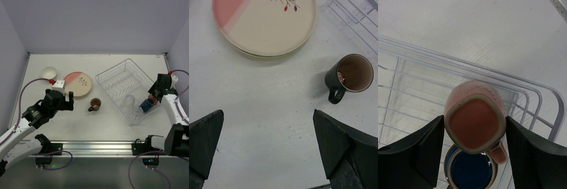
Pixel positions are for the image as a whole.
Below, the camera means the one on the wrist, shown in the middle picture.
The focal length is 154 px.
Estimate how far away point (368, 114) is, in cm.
34.5
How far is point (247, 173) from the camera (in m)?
0.312
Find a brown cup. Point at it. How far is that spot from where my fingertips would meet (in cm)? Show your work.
Where the fingertips would meet: at (266, 121), depth: about 14.8 cm
Brown cup: at (351, 72), depth: about 31.5 cm
Ahead = object depth - fingertip depth = 31.5 - 14.8 = 16.7 cm
Right of the fingertips: about 16.6 cm
Down from the fingertips: about -7.1 cm
Distance = sqrt(ahead^2 + right^2 + down^2) = sqrt(16.7^2 + 16.6^2 + (-7.1)^2) = 24.6 cm
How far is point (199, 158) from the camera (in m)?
0.103
